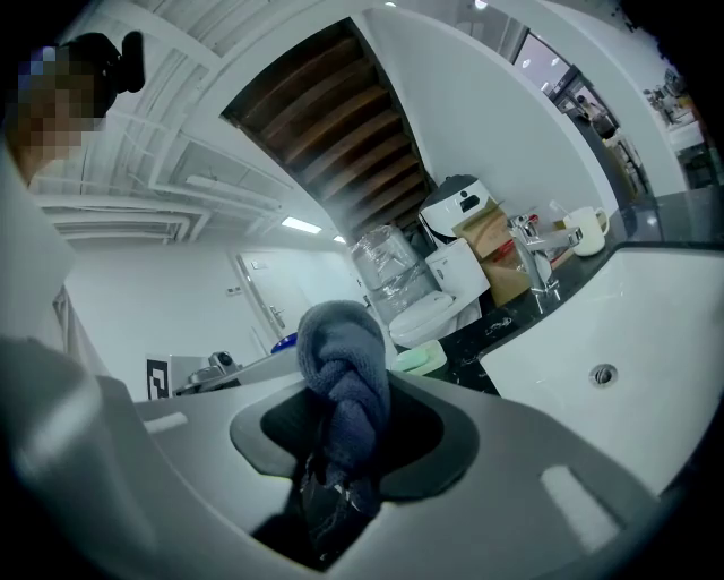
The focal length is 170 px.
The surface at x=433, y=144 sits 4.4 ft from the camera.
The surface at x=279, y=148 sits 4.1 ft from the camera.
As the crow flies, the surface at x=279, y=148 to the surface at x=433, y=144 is 4.9 ft.
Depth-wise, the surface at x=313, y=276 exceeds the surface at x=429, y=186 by 4.7 ft.
